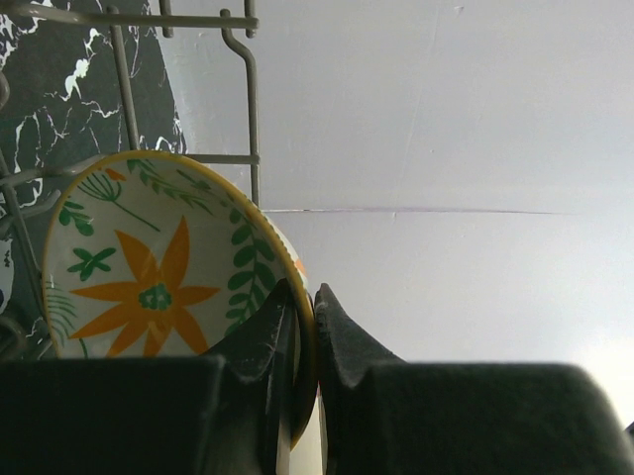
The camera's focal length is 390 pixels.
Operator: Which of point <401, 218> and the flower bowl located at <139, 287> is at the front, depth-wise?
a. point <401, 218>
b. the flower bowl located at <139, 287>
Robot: b
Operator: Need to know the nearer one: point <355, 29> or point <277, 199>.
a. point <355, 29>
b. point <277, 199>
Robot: a
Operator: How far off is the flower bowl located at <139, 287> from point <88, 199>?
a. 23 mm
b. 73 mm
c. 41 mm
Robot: c
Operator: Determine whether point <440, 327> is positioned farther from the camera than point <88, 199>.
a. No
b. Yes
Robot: b
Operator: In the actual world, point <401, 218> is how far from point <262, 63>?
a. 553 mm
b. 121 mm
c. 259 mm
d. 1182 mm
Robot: c
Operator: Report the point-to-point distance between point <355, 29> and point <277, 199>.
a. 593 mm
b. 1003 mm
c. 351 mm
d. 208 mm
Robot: d
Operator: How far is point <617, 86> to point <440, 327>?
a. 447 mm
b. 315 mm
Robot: a
